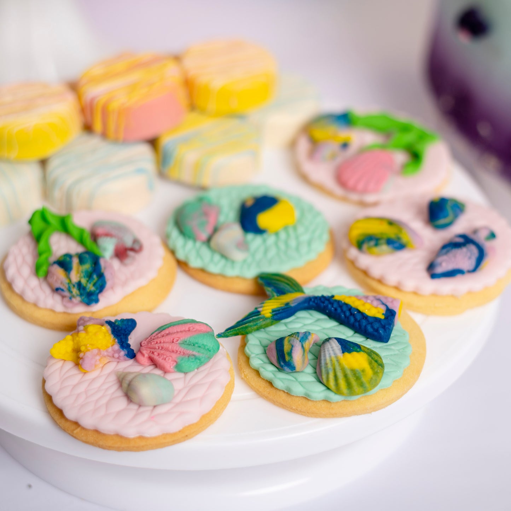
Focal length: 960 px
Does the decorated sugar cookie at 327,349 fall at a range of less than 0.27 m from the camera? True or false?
False
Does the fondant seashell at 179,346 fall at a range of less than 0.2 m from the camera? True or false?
False
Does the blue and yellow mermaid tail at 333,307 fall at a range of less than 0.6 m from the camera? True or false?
True
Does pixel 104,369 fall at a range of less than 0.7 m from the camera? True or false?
True
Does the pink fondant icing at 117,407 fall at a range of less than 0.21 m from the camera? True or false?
False
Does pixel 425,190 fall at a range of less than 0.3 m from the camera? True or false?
False
